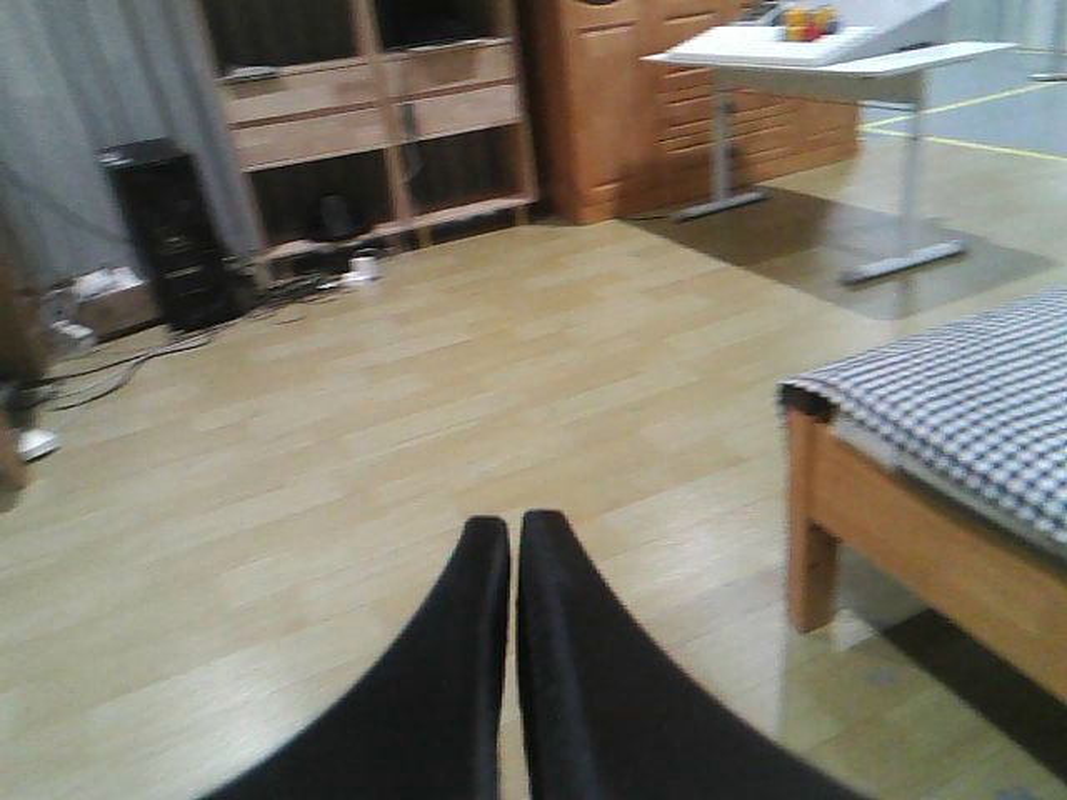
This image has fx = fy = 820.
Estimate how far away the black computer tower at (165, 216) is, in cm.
286.4
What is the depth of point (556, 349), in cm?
245.6
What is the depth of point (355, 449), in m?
2.05
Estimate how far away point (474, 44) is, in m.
3.26
